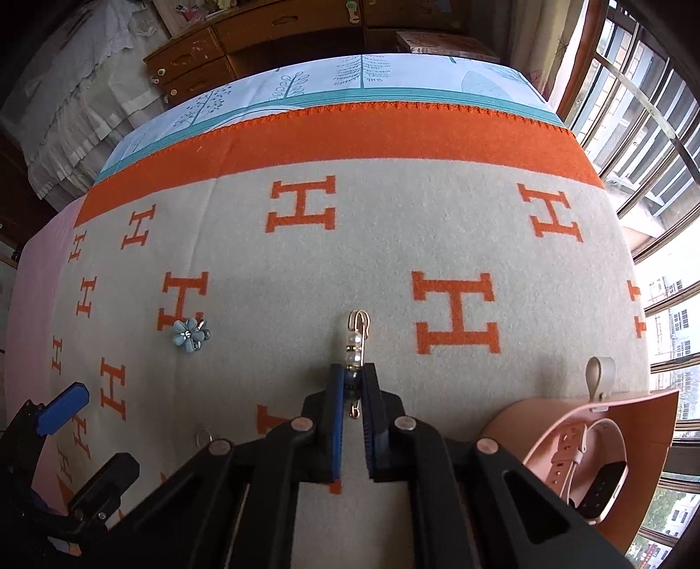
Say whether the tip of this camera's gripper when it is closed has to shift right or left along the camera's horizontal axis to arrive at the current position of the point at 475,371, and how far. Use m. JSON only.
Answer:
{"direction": "right", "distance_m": 0.062}

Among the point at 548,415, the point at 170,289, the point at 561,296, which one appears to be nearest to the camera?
the point at 548,415

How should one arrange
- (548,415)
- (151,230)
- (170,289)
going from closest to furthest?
(548,415) < (170,289) < (151,230)

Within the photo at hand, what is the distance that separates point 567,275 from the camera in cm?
12.8

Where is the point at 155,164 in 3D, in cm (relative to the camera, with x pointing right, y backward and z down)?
(-22.6, -21.7, -15.8)

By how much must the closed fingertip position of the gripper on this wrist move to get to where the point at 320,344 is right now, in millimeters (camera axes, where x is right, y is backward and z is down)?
(-17, -8, -14)

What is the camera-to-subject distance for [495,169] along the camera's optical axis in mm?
155

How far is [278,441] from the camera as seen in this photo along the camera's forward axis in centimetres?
6.8

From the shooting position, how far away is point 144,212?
193mm

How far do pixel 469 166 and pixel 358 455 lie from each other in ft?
0.635

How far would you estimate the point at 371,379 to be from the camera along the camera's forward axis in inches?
4.15

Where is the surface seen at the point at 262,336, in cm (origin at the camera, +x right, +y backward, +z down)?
(-4.9, -14.3, 2.0)

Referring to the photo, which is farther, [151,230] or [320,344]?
[151,230]

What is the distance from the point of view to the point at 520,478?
0.154ft

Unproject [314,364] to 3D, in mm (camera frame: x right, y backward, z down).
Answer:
(-19, -135, 33)

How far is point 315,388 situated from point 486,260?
0.118 metres

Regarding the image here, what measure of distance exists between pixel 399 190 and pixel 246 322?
0.403 feet

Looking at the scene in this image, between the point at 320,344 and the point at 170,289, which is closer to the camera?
the point at 320,344

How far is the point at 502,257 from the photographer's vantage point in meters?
0.137

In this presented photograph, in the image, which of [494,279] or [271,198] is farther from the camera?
[271,198]

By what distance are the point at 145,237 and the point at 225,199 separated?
3.59 inches

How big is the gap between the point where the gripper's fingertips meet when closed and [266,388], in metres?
0.048

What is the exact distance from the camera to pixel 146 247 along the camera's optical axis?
178mm

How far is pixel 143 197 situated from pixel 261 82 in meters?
0.199

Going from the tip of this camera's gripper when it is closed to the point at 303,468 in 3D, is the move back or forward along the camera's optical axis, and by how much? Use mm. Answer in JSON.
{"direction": "back", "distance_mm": 65}

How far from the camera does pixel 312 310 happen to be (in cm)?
14.3

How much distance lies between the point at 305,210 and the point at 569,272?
17.7 centimetres
